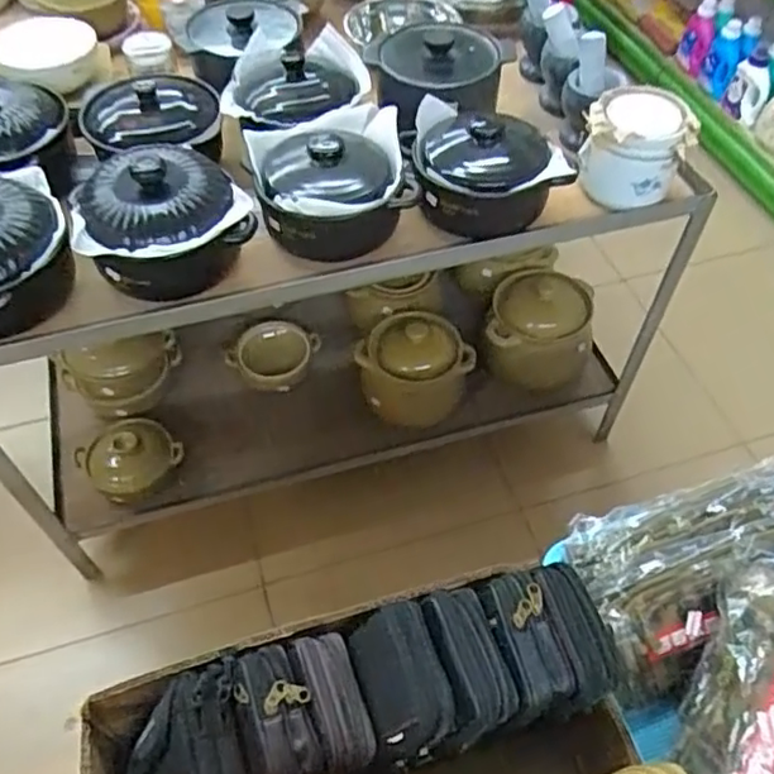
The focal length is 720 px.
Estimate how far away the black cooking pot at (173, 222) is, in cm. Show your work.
Endpoints: (70, 222), (257, 222)
Actual size ≈ 26.9 cm
Size in pixels = 257 - 70 = 187 px
Depth = focal length × actual size / size in pixels = 720 × 26.9 / 187 = 103.6 cm
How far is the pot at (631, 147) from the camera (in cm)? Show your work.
Endpoints: (638, 85), (638, 208)
Actual size ≈ 19.7 cm
Size in pixels = 208 - 85 = 123 px
Depth = focal length × actual size / size in pixels = 720 × 19.7 / 123 = 115.3 cm
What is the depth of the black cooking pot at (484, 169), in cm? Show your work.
Endpoints: (415, 175), (577, 175)
Actual size ≈ 25.6 cm
Size in pixels = 577 - 415 = 162 px
Depth = focal length × actual size / size in pixels = 720 × 25.6 / 162 = 113.8 cm
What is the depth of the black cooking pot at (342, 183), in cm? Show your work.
Endpoints: (258, 202), (409, 167)
Actual size ≈ 24.2 cm
Size in pixels = √((409 - 258)² + (202 - 167)²) = 155 px
Depth = focal length × actual size / size in pixels = 720 × 24.2 / 155 = 112.4 cm
